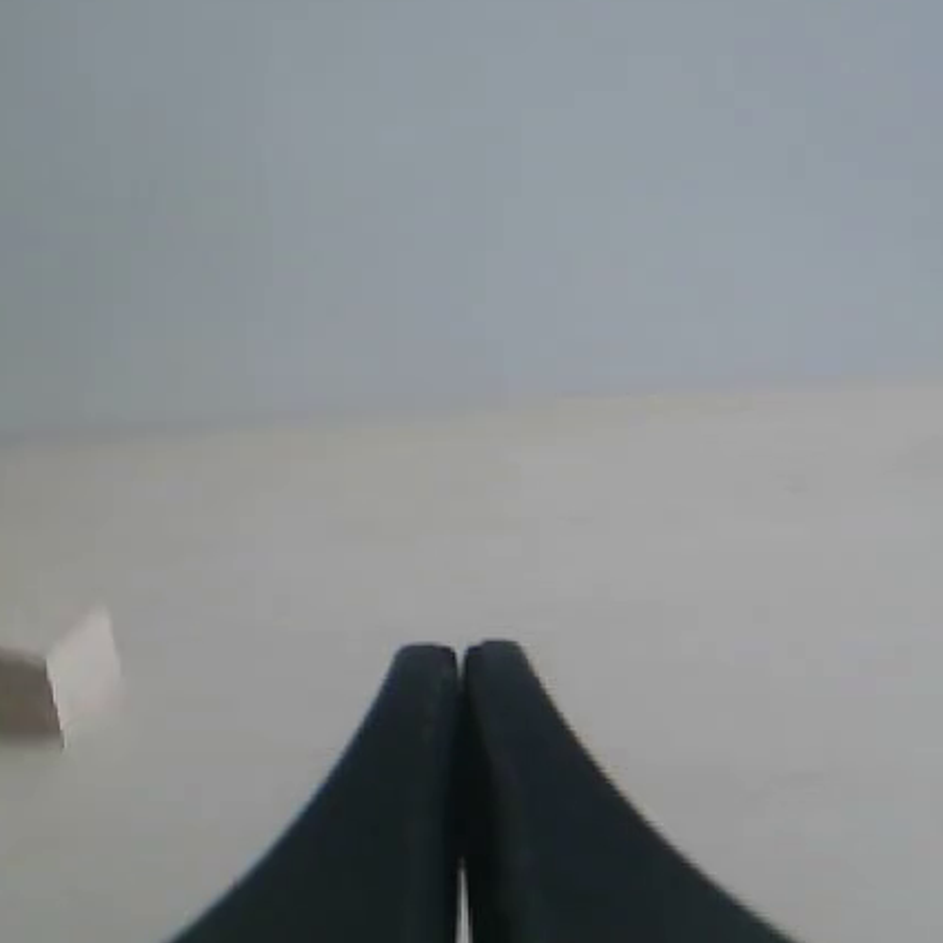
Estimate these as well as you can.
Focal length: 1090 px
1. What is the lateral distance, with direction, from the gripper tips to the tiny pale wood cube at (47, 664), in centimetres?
From here, 15.7cm left.
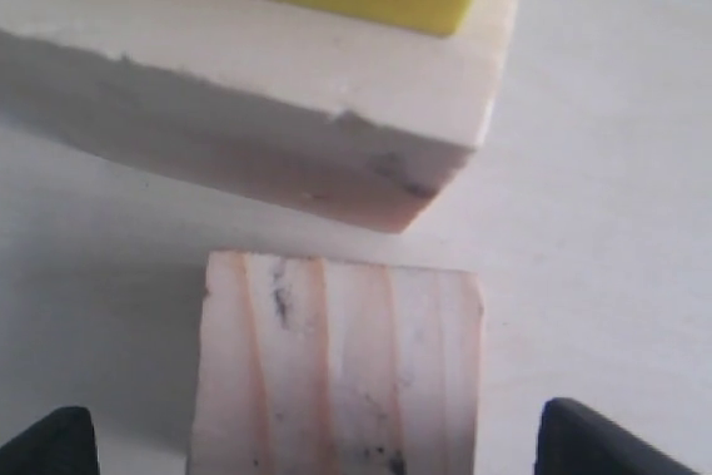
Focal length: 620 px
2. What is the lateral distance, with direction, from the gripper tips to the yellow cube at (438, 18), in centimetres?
From here, 1.4cm right.
